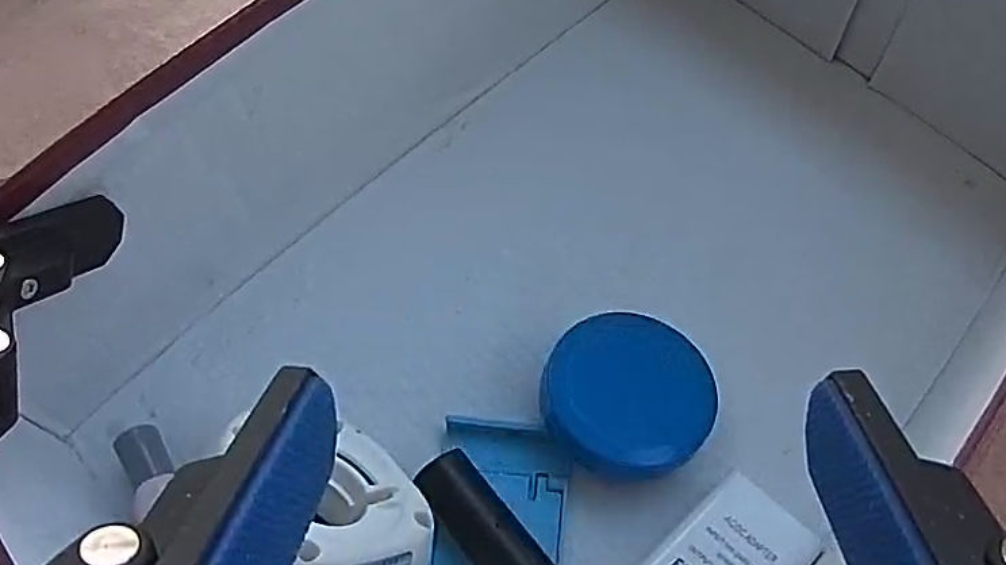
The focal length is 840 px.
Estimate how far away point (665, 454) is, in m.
0.214
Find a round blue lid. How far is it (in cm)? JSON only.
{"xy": [628, 387], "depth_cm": 22.5}
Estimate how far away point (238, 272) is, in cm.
25.0
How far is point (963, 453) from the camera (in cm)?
13.3
